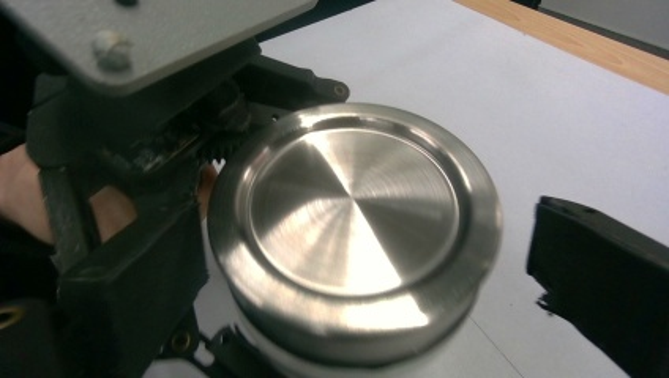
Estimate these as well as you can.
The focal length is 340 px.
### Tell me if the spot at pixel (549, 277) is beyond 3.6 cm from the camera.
yes

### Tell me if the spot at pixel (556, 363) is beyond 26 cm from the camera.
no

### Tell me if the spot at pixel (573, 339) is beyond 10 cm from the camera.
yes

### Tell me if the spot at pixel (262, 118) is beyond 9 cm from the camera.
yes

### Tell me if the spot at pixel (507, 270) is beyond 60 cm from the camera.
no

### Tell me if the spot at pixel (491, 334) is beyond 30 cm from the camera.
no

